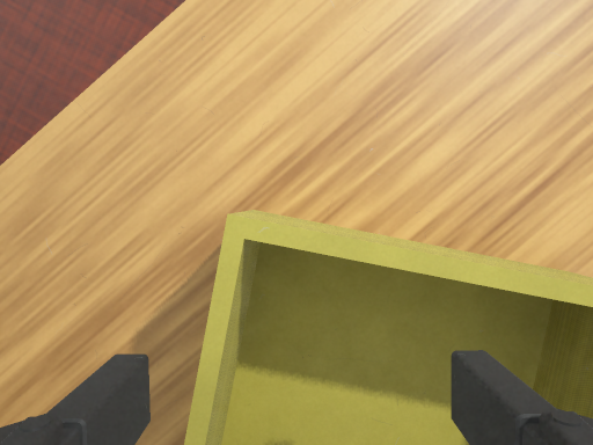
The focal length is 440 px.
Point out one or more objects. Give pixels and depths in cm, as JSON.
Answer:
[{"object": "bin", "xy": [373, 335], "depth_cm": 19.1}]

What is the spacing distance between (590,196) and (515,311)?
0.060 m

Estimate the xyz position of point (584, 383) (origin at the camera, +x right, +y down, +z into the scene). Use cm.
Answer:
(10.6, 5.9, 16.2)

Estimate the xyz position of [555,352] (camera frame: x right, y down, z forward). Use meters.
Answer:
(0.107, 0.054, 0.182)

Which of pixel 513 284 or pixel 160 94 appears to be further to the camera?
pixel 160 94

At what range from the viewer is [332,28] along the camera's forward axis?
0.188 metres

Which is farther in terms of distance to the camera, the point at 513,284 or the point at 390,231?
the point at 390,231

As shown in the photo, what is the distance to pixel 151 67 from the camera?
0.190 meters

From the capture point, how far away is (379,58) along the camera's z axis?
0.619ft

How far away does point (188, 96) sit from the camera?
0.624 ft

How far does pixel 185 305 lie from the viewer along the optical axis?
194 mm

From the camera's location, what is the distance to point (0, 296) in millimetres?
195

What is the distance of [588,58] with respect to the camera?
18.8 cm

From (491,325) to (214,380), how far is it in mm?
127

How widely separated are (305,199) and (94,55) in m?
0.111

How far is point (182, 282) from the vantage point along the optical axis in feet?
0.636
